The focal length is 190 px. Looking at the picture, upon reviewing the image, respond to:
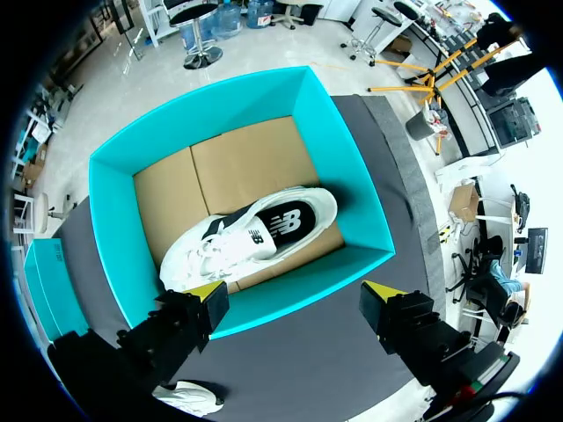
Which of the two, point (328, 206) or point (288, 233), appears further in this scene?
point (288, 233)

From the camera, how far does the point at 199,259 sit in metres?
0.208

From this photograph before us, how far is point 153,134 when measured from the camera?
0.198 m

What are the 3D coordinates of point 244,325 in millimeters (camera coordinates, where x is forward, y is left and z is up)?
(171, 56, -119)

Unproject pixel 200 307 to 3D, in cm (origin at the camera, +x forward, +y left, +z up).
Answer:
(7.1, 4.5, -4.2)

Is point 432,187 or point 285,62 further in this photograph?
point 432,187

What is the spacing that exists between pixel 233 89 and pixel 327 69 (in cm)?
162.4

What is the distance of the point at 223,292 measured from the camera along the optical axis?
0.098 metres

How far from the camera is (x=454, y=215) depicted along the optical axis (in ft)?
4.623

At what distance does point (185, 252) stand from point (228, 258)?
0.218ft

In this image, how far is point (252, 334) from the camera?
0.987 ft

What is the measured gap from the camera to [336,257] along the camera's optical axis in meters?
0.296

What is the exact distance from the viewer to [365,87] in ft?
4.399

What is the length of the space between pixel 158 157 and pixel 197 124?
0.110 metres

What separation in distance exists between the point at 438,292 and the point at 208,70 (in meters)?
1.996

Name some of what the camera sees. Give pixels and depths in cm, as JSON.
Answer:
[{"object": "shoe", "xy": [255, 230], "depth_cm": 22.6}]

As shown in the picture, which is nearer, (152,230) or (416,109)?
(152,230)

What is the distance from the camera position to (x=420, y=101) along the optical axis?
148.3 cm
